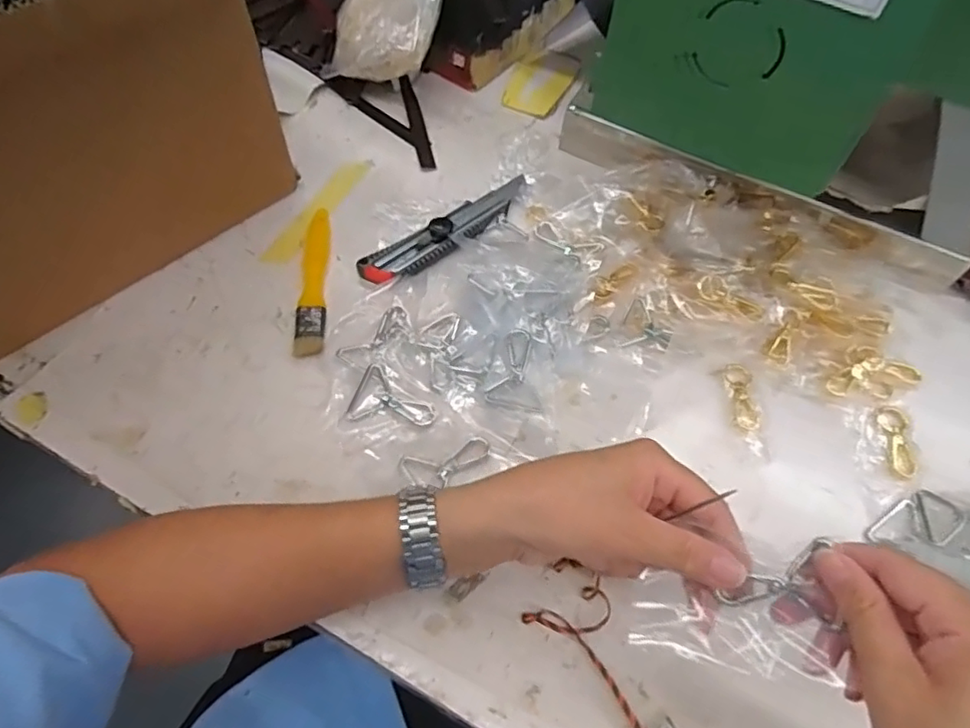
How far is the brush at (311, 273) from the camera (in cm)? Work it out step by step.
Opposite edges: (320, 208), (307, 356)
Actual span parallel to the image plane ≈ 12.4 cm
Apparent span = √((320 - 307)² + (356 - 208)²) = 149 px
Focal length ≈ 610 px
Depth = focal length × actual span / apparent span = 610 × 12.4 / 149 = 50.8 cm
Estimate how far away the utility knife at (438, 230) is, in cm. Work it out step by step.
Opposite edges: (359, 275), (526, 183)
Actual span parallel to the image plane ≈ 16.9 cm
Apparent span = √((526 - 359)² + (275 - 183)²) = 191 px
Depth = focal length × actual span / apparent span = 610 × 16.9 / 191 = 54.0 cm
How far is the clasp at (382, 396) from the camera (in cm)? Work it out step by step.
Opposite edges: (345, 413), (435, 413)
Actual span parallel to the image plane ≈ 6.7 cm
Apparent span = 435 - 345 = 90 px
Depth = focal length × actual span / apparent span = 610 × 6.7 / 90 = 45.4 cm
